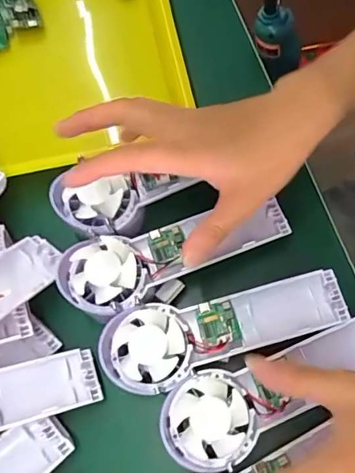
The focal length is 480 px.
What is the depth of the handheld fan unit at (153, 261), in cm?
36.2
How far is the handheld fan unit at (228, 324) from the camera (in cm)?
34.9
